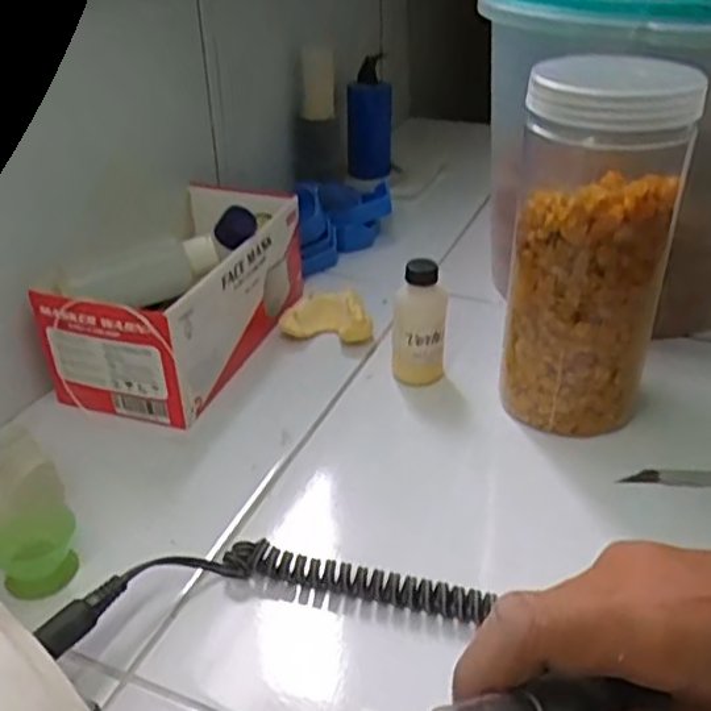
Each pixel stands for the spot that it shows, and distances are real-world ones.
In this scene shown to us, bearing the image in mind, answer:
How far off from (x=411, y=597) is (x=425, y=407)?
0.583ft

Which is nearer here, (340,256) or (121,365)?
(121,365)

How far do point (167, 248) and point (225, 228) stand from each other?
0.047 meters

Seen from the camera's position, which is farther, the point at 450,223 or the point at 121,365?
the point at 450,223

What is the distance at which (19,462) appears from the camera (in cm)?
43.5

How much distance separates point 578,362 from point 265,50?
1.509 ft

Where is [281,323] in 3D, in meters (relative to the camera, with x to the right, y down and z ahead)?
(-0.057, -0.025, 0.571)

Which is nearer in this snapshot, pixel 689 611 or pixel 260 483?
pixel 689 611

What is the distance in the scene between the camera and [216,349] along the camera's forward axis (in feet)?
1.641

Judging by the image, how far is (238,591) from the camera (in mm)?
378

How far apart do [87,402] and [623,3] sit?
0.417 m

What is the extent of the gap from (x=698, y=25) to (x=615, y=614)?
36.0 centimetres

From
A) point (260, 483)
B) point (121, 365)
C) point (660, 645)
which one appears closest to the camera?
point (660, 645)

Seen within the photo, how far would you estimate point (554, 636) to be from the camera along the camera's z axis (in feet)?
0.707

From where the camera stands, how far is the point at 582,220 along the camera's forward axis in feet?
1.310

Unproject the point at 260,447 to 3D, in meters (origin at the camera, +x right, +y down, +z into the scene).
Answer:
(-0.071, 0.068, 0.556)

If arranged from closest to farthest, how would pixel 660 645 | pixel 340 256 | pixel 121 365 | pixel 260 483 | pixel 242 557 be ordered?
1. pixel 660 645
2. pixel 242 557
3. pixel 121 365
4. pixel 260 483
5. pixel 340 256

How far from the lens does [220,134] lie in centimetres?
65.8

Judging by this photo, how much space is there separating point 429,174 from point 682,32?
48.6 cm

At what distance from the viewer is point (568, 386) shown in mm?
452

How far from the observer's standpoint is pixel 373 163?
2.845 feet

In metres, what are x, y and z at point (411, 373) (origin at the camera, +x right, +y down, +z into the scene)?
(0.039, 0.012, 0.520)

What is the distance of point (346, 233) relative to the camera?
0.699m
